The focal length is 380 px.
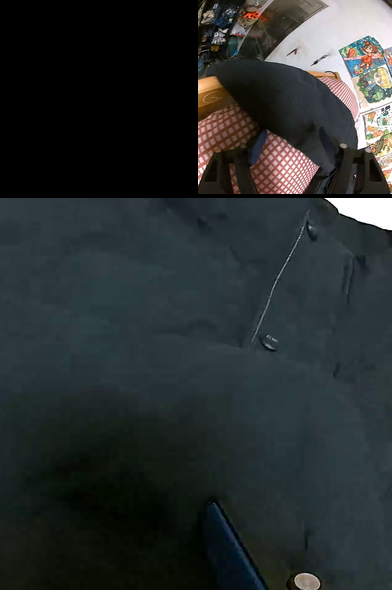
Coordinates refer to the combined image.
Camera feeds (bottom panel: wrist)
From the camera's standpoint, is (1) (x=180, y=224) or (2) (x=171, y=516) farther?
(1) (x=180, y=224)

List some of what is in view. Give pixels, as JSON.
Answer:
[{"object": "large black jacket", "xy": [80, 267]}]

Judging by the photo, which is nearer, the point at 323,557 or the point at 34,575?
the point at 34,575

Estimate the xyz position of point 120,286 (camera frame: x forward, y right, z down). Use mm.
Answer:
(191, -38, -57)

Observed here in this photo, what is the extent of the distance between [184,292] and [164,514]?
132mm

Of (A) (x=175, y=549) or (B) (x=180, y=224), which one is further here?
(B) (x=180, y=224)

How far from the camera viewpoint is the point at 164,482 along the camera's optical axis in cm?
12.4

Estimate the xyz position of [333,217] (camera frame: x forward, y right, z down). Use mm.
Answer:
(273, 122, -140)

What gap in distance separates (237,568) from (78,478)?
58mm

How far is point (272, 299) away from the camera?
23.6 centimetres

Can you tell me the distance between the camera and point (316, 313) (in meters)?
0.24

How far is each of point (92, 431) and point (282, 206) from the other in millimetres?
211

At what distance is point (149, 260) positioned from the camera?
21.2cm

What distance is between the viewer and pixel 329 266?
0.815 feet

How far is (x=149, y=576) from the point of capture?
0.10 metres

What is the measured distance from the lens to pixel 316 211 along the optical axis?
259mm

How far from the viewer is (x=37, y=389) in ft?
0.40

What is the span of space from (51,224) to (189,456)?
159mm
